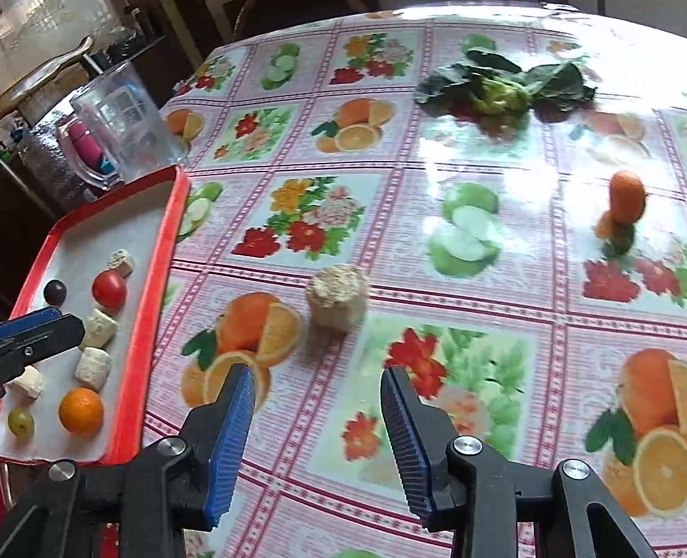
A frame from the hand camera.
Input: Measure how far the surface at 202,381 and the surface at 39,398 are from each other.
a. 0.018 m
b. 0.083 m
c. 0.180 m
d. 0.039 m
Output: c. 0.180 m
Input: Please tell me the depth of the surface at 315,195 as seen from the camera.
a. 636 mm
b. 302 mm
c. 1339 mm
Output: b. 302 mm
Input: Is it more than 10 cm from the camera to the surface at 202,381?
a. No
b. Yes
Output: b. Yes
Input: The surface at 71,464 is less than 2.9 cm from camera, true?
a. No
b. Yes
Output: a. No
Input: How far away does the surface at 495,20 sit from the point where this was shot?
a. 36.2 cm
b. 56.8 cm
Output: a. 36.2 cm
